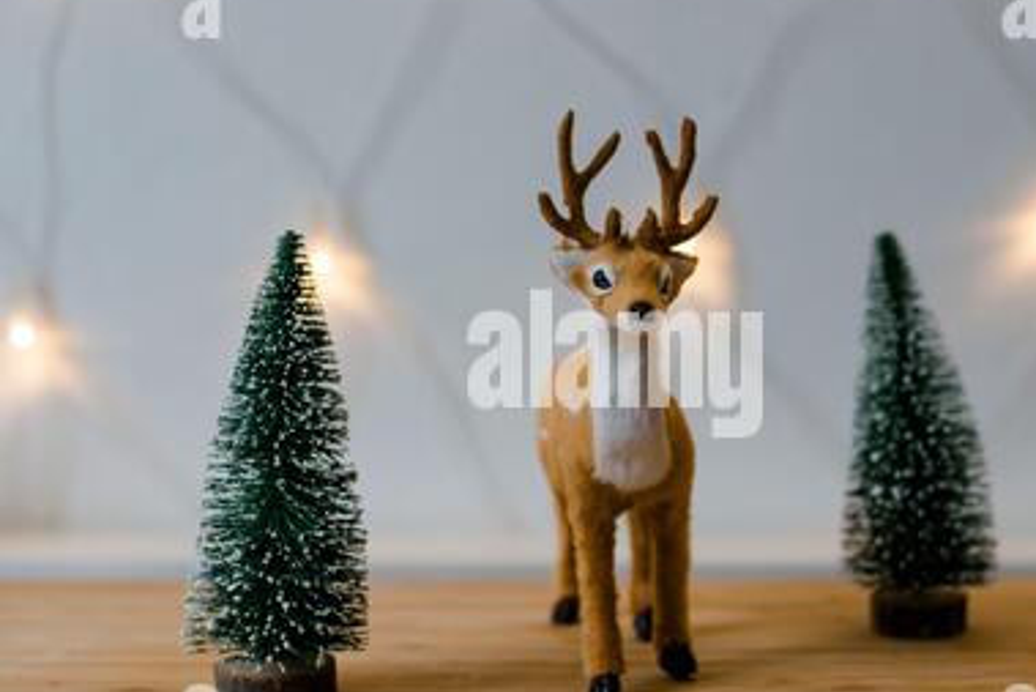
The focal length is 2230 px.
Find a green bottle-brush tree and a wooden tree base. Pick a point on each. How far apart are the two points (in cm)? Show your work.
Green bottle-brush tree: pixel (280, 507), depth ~ 66.8 cm
Wooden tree base: pixel (274, 685), depth ~ 65.7 cm
Difference in the image plane ~ 5.2 cm
Depth difference = 66.8 - 65.7 = 1.1 cm
Straight-line distance = sqrt(difference in the image plane**2 + depth difference**2) = sqrt(5.2**2 + 1.1**2) = 5.3 cm
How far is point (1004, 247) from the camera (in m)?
0.895
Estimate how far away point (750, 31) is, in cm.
89.2
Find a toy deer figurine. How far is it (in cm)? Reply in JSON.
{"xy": [621, 436], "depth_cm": 67.8}
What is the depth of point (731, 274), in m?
0.899
